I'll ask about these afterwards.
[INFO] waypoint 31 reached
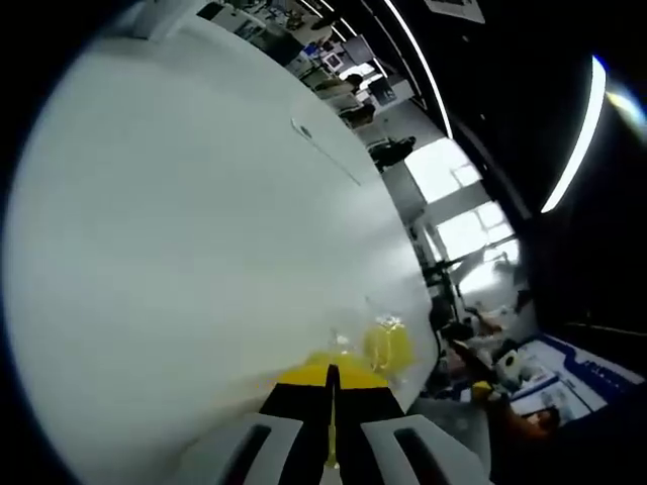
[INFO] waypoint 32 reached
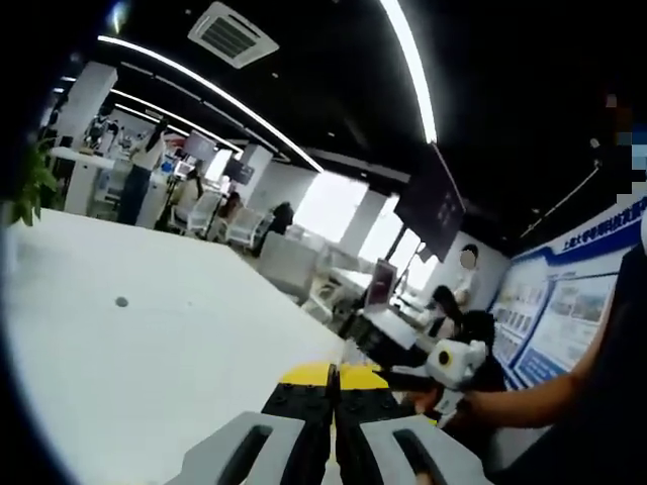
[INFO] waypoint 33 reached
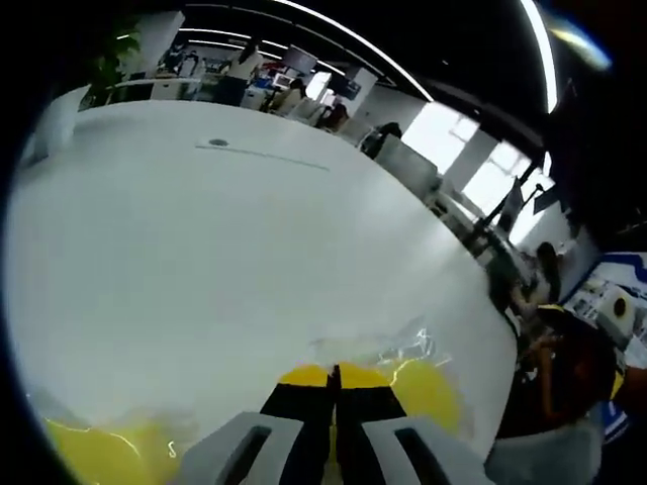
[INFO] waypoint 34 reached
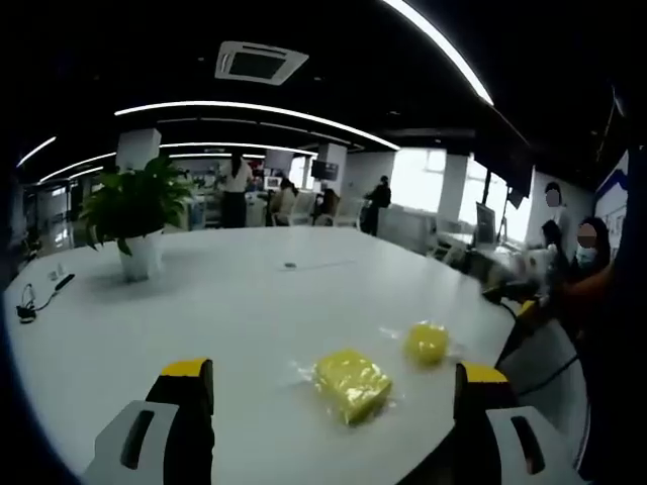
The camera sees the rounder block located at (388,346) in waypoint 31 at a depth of 26 cm.
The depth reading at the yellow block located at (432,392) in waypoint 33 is 11 cm.
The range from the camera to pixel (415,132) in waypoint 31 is 456 cm.
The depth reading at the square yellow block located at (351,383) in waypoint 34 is 23 cm.
